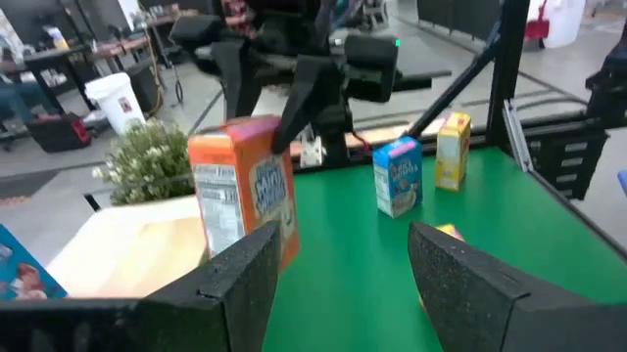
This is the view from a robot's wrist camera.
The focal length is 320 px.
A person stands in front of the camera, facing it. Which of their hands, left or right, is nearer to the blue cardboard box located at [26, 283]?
right

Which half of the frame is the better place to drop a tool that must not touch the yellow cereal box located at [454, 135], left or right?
left

